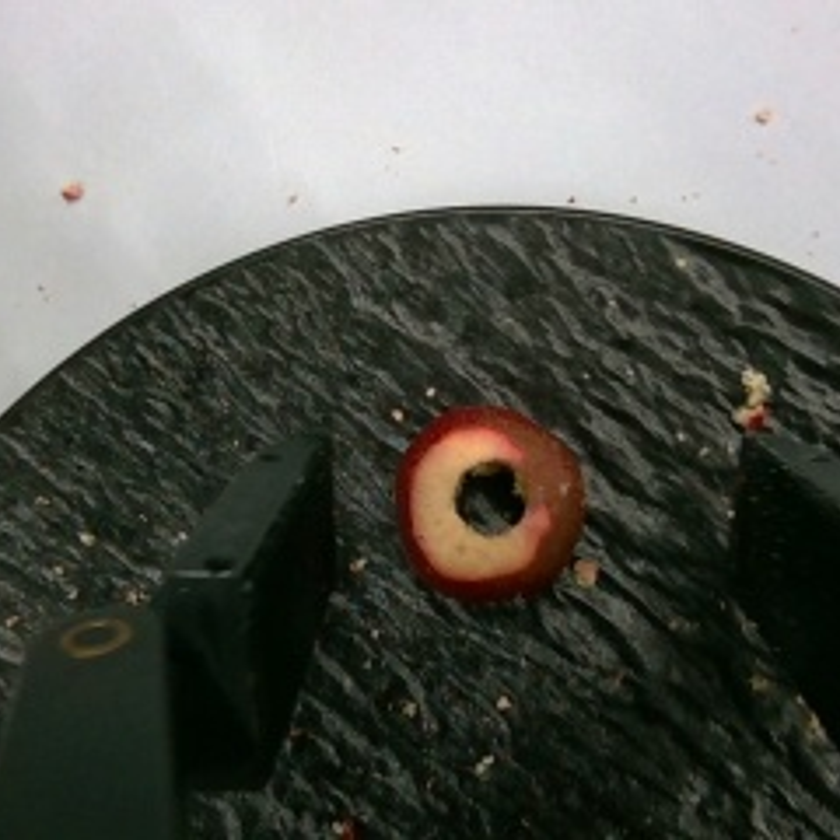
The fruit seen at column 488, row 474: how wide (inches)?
The fruit seen at column 488, row 474 is approximately 1.1in in width.

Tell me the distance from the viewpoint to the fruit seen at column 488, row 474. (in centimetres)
The depth of the fruit seen at column 488, row 474 is 11.1cm.

